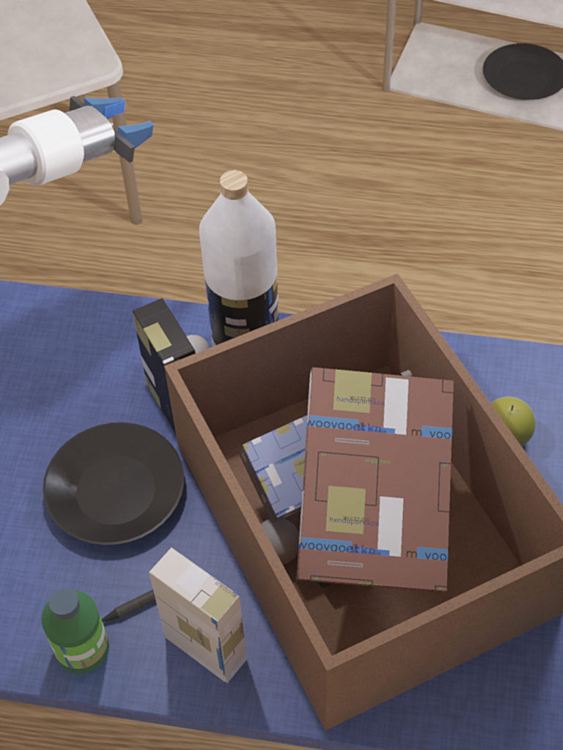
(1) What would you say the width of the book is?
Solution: 0.5 feet
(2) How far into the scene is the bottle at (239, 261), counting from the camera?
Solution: 4.5 feet
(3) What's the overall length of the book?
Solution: 0.8 feet
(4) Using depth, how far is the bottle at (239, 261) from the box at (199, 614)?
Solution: 1.3 feet
